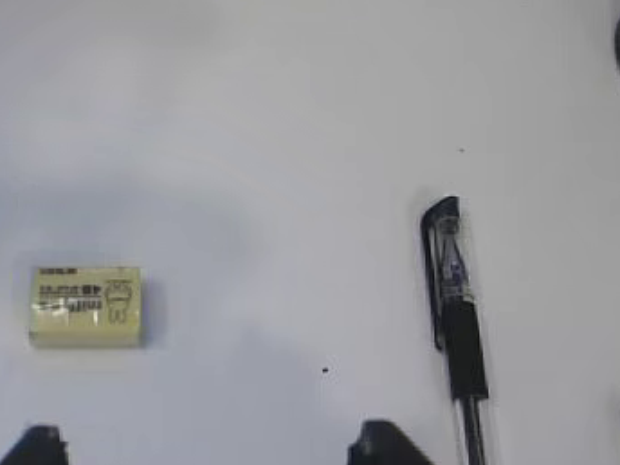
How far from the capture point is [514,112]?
33.0 centimetres

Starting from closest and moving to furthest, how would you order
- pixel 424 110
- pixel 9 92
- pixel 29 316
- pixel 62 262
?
1. pixel 29 316
2. pixel 62 262
3. pixel 9 92
4. pixel 424 110

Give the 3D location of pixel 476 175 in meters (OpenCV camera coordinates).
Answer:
(0.057, -0.019, 0.313)

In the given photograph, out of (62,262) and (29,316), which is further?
(62,262)

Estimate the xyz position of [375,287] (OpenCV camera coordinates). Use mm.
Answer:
(21, 18, 285)

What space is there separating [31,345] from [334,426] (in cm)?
9.2

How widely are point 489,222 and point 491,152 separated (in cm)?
2.9

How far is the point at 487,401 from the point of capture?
0.273 metres

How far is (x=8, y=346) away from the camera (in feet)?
0.825

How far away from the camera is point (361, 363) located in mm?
271

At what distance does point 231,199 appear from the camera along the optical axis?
29.0cm

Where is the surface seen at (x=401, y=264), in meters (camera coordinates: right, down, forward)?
(0.029, 0.010, 0.291)

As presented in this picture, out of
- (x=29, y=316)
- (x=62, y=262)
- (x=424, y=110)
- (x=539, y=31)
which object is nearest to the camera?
(x=29, y=316)

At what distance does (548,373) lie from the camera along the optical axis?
0.925 ft

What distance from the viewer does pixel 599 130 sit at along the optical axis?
333 millimetres

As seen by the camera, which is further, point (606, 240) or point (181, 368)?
point (606, 240)

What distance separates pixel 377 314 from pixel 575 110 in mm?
115

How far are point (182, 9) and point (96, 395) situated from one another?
15.1cm

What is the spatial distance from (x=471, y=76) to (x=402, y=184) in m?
0.057

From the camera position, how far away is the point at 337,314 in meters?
0.278

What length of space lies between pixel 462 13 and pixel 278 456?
7.43 inches

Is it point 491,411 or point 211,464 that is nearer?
point 211,464

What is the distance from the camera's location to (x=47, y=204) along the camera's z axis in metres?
0.276
